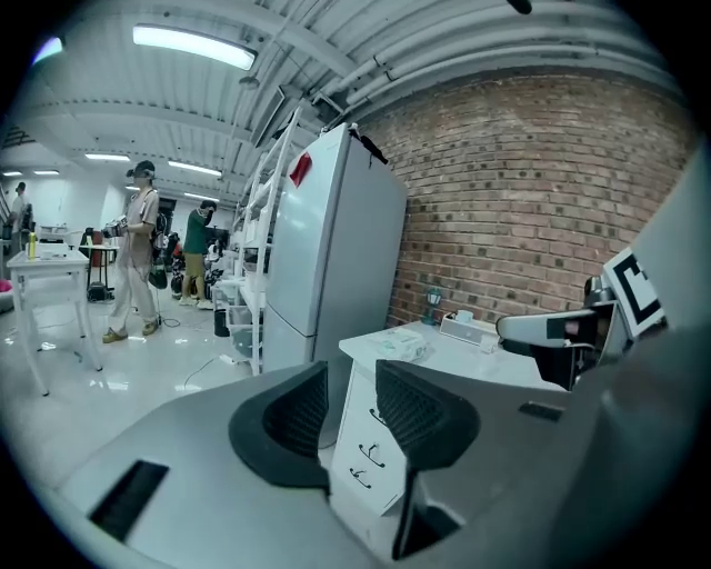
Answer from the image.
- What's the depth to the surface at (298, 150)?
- 109 centimetres
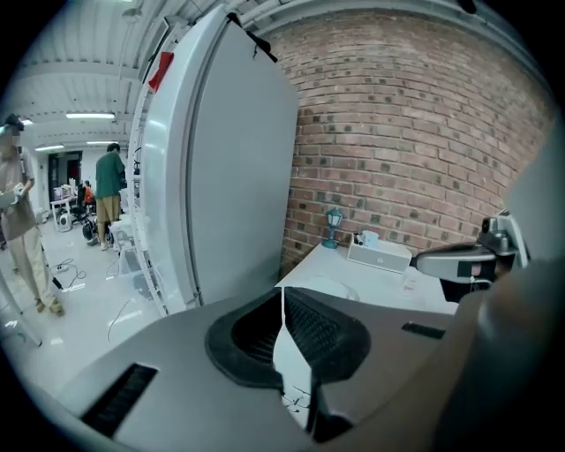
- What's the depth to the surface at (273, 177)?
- 51 centimetres
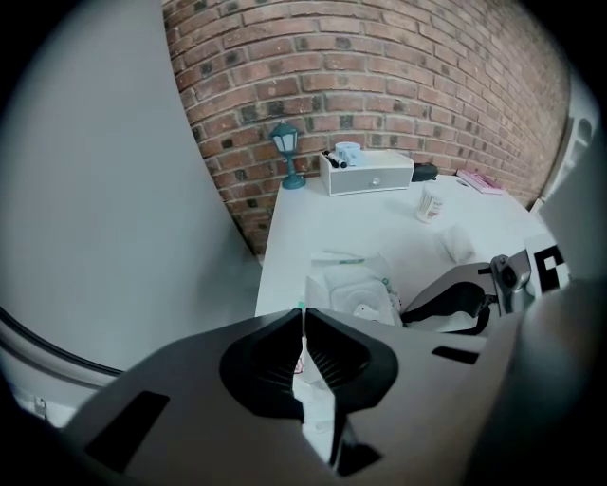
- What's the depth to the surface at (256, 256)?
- 76 centimetres
